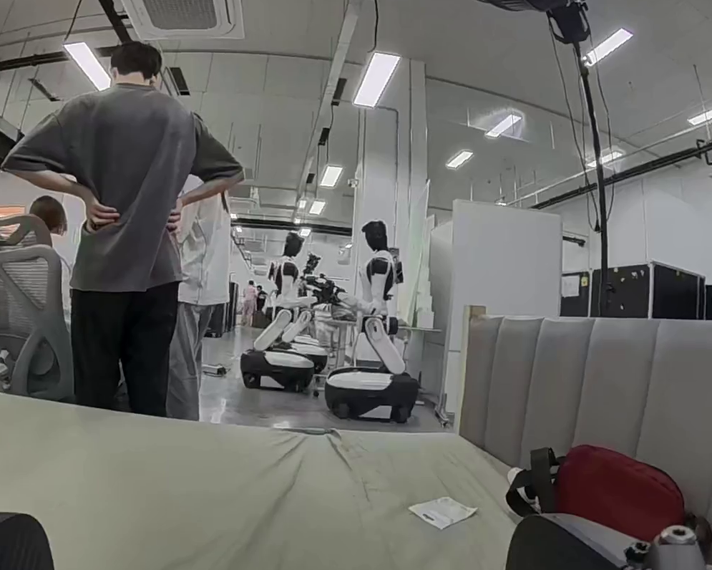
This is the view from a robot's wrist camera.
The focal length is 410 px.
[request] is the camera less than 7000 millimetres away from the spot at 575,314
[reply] Yes.
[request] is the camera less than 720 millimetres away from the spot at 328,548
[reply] Yes.
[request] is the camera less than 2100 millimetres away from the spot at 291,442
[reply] Yes.
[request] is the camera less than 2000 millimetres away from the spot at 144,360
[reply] Yes.
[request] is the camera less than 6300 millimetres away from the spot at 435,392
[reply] Yes.
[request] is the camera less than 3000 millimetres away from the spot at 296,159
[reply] No.
